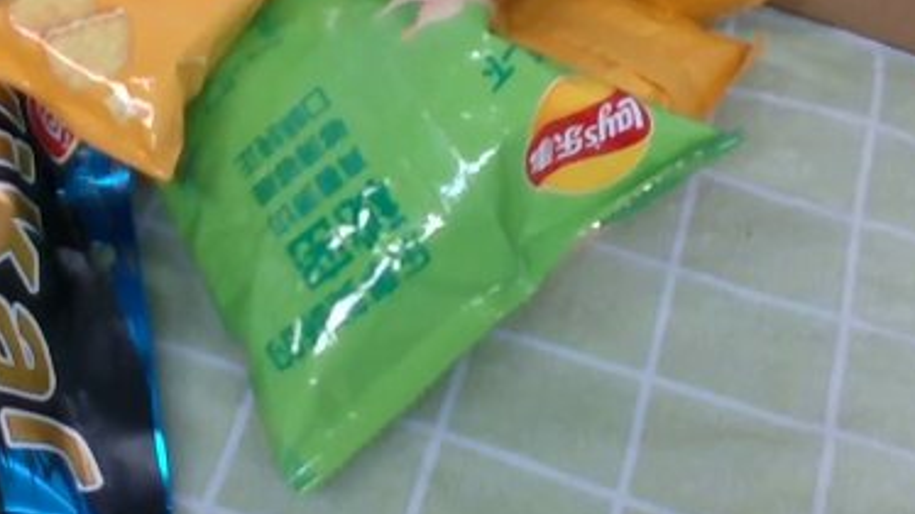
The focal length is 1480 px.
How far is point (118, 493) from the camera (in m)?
0.356
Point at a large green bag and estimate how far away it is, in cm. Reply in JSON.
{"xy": [400, 170], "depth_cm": 35.6}
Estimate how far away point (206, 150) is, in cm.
38.3
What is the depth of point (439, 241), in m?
0.356
